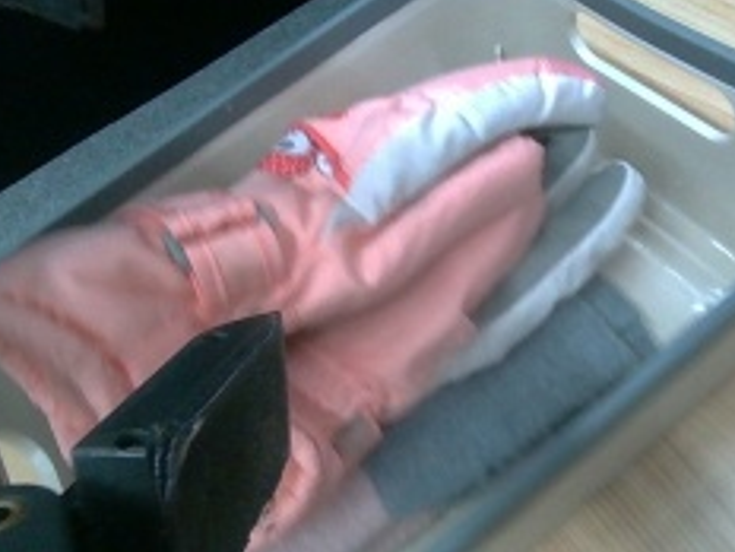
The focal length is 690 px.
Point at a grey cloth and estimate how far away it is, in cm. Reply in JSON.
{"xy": [489, 414], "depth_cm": 26.1}
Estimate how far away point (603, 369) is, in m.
0.266
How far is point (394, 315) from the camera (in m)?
0.201
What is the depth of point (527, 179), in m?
0.215
